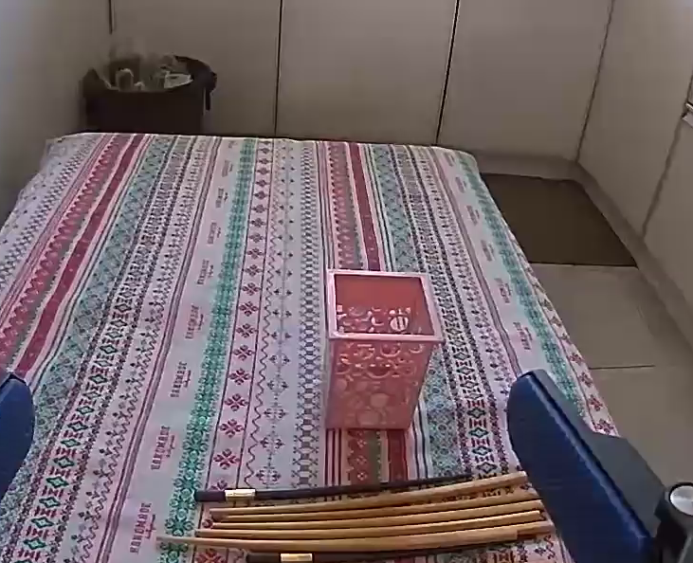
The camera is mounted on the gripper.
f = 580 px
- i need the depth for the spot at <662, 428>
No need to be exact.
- I'd say 87 cm.
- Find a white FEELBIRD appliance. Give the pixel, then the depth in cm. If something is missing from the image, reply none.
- none
